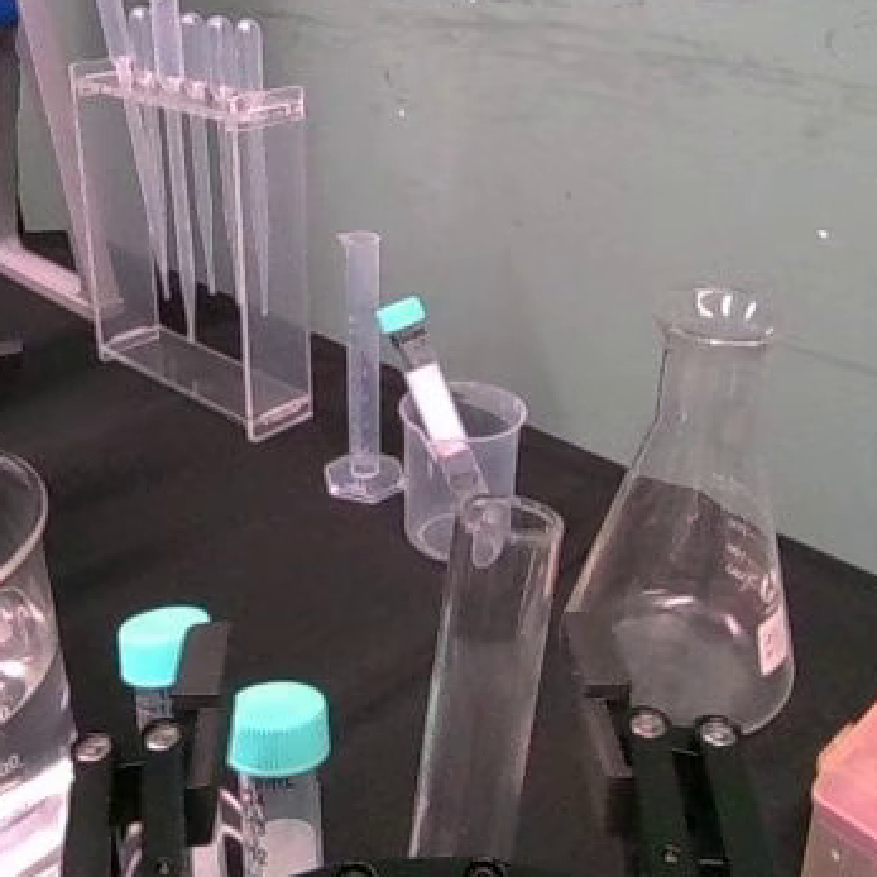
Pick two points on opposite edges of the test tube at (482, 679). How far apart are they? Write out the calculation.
Actual span ≈ 1.8 cm
Opposite edges: (433, 672), (540, 688)
Span in the image = √((540 − 433)² + (688 − 672)²) = 108 px
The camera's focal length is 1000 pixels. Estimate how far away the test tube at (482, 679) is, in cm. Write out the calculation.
Distance from the camera = focal length × actual span ÷ span in the image = 1000 × 1.8 ÷ 108 = 16.7 cm
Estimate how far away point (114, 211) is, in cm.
62.6
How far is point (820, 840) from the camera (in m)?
0.28
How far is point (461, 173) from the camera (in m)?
0.90
